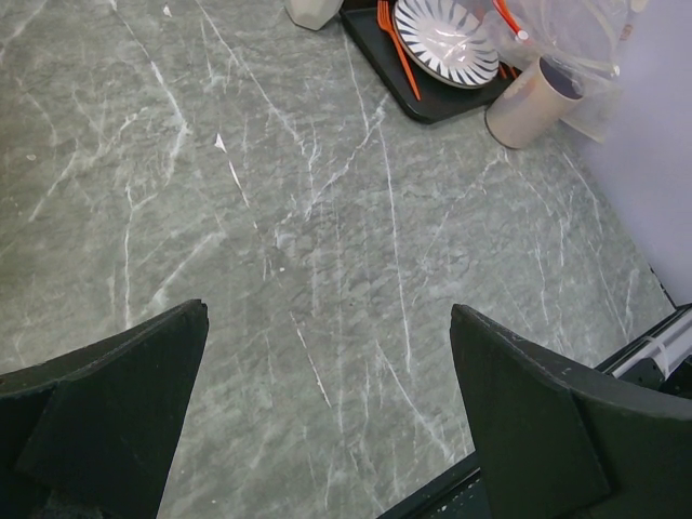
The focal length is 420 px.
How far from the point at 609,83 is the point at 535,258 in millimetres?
265

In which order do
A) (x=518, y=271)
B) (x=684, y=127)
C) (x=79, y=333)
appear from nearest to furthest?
(x=79, y=333)
(x=518, y=271)
(x=684, y=127)

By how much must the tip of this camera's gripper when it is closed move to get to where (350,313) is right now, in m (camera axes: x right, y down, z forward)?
(0.013, 0.037, 0.305)

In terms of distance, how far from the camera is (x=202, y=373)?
37.8 cm

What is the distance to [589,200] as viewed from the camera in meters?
0.692

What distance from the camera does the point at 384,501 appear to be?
0.396m

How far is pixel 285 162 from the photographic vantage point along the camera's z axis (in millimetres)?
496

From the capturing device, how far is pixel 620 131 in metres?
0.711

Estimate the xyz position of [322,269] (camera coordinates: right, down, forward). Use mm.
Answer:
(-24, 8, 461)

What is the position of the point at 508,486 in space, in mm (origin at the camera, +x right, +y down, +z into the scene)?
(38, 51, 96)

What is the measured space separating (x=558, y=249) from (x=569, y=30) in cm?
37.0

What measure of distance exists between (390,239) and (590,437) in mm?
449

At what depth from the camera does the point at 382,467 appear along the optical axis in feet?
1.333

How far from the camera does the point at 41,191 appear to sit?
383 mm

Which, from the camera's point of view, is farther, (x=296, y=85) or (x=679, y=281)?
(x=679, y=281)

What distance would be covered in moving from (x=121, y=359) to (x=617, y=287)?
28.24 inches

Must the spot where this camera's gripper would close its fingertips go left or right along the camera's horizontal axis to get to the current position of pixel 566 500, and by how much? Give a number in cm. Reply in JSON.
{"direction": "right", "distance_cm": 4.5}

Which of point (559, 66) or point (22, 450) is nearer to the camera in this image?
point (22, 450)

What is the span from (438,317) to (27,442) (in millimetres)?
458

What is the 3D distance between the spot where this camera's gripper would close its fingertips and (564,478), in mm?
91

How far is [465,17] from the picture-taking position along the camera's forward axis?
0.705m

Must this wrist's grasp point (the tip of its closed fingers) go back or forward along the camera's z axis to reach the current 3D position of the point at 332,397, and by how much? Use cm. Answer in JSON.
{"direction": "forward", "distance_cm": 26.4}

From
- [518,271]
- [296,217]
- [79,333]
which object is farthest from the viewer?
[518,271]

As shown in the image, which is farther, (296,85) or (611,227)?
(611,227)

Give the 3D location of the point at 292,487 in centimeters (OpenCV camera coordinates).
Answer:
(-4.6, 19.8, 37.1)

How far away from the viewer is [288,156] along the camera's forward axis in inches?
19.69

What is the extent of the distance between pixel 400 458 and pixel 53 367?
1.277 feet
